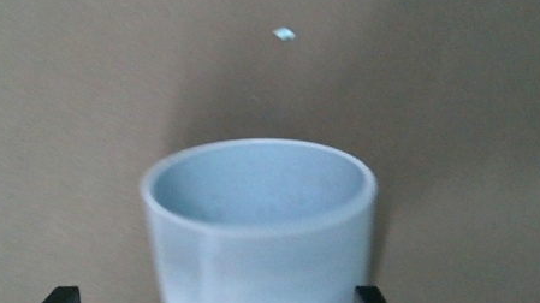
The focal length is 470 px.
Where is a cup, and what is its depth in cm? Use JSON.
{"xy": [274, 290], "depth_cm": 13.9}
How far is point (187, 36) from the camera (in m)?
0.191
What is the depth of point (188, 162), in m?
0.181
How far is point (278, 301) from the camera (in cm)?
14.0
